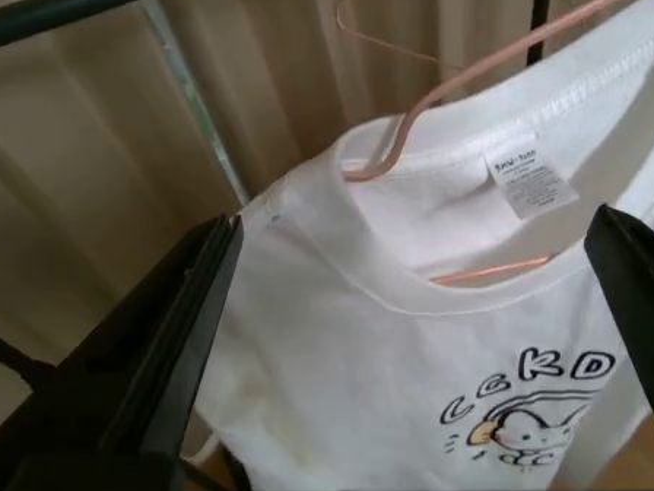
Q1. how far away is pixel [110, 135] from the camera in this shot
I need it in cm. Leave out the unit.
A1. 68

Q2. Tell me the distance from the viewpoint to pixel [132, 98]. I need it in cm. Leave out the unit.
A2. 66

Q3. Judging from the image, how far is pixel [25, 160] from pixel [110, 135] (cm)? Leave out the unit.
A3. 10

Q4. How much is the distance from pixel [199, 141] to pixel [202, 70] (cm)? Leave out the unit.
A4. 12

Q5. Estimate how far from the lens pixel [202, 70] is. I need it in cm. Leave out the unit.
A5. 68

